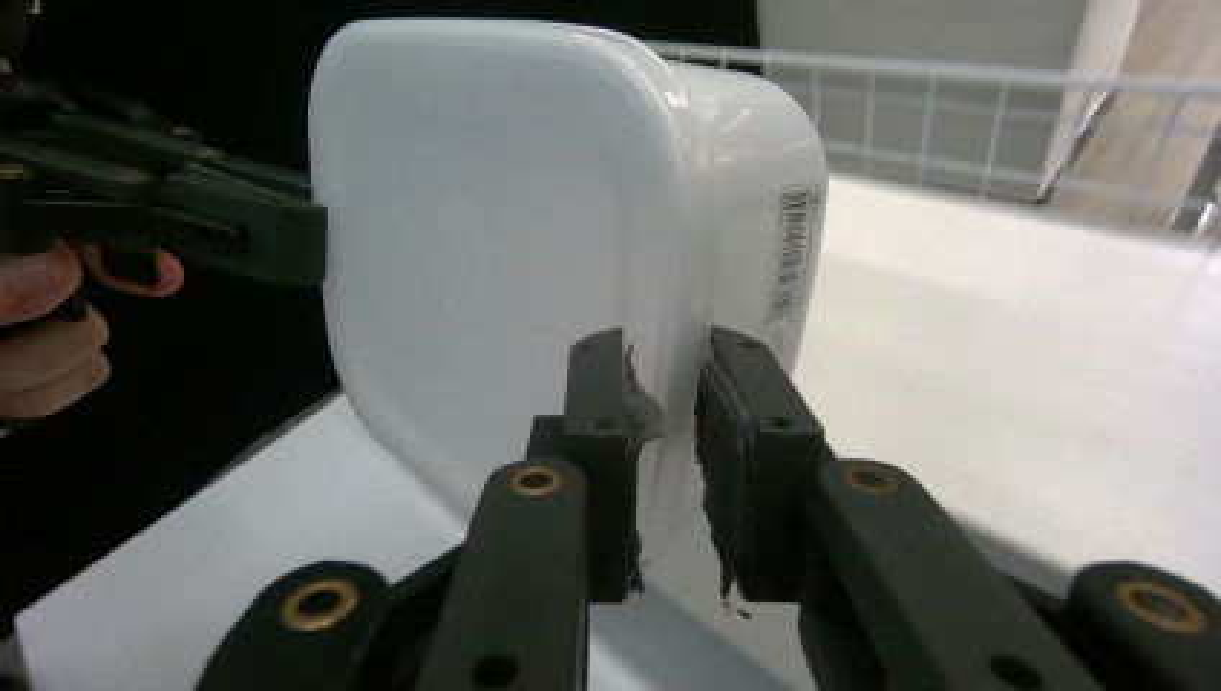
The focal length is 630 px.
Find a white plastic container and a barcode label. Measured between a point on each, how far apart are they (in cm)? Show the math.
White plastic container: at (565, 182), depth: about 11.9 cm
Barcode label: at (799, 202), depth: about 13.2 cm
Gap across the image: about 4.8 cm
Depth gap = 13.2 - 11.9 = 1.3 cm
Total distance = sqrt(gap across the image^2 + depth gap^2) = sqrt(4.8^2 + 1.3^2) = 5.0 cm
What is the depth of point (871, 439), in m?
0.178
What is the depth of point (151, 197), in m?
0.167
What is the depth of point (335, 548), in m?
0.439
